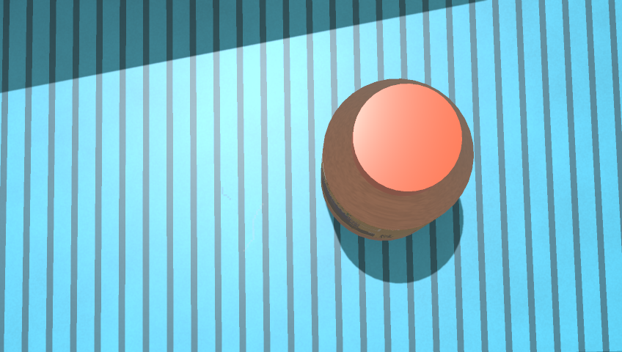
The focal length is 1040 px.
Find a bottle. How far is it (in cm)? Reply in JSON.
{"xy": [394, 158], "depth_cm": 28.5}
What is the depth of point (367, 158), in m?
0.285
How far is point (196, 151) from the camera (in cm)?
38.5
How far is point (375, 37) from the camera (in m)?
0.390
